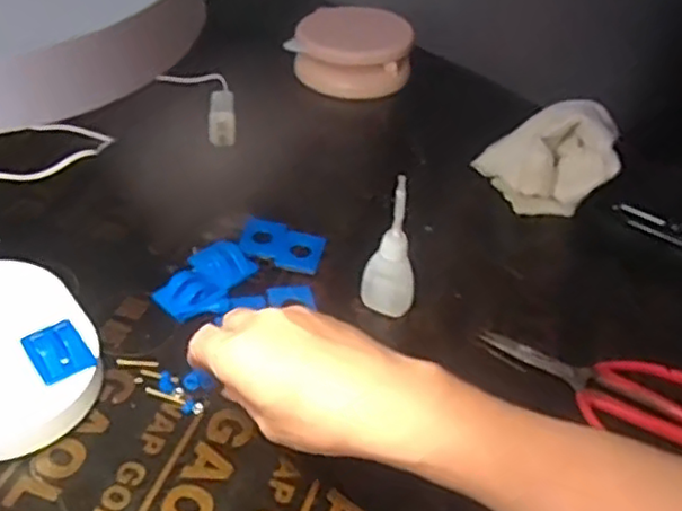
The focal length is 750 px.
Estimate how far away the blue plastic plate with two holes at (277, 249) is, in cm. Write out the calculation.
Opposite edges: (241, 233), (320, 259)
Physical size ~ 6.5 cm
Apparent size = sqrt((320 - 241)**2 + (259 - 233)**2) = 83 px
Distance from the camera = focal length * physical size / apparent size = 750 * 6.5 / 83 = 58.7 cm
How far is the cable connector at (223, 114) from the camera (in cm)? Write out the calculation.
Opposite edges: (222, 89), (222, 146)
Physical size ~ 5.3 cm
Apparent size = 146 - 89 = 57 px
Distance from the camera = focal length * physical size / apparent size = 750 * 5.3 / 57 = 69.7 cm
